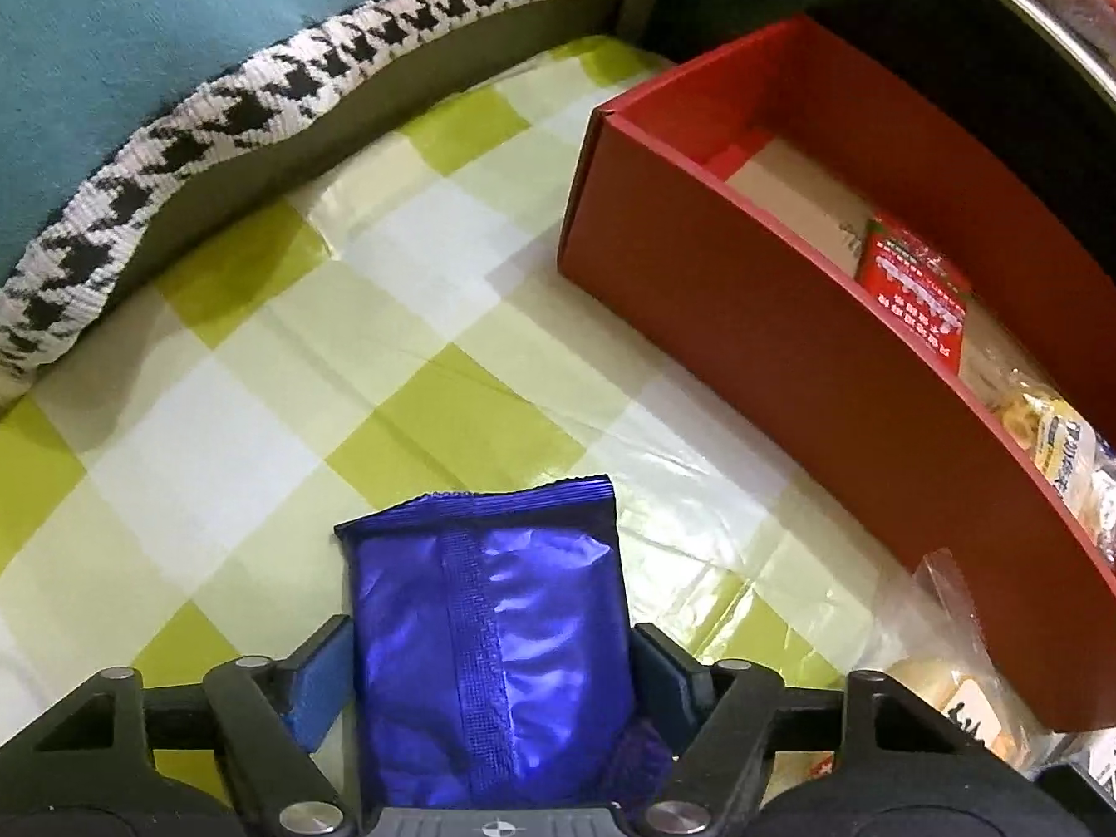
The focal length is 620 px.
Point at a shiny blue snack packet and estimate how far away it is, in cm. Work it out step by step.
Position in the image: (488, 606)
Edge pixels: (357, 663), (627, 636)
Apparent span = √((627 - 357)² + (663 - 636)²) = 271 px
Real span ≈ 6.4 cm
Depth = focal length · real span / apparent span = 620 · 6.4 / 271 = 14.6 cm
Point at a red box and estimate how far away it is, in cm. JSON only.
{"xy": [774, 325], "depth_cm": 15.9}
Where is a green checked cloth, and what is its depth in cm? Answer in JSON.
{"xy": [381, 340], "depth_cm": 19.1}
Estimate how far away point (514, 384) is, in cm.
19.1
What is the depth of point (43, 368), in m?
0.168
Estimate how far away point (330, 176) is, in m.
0.205
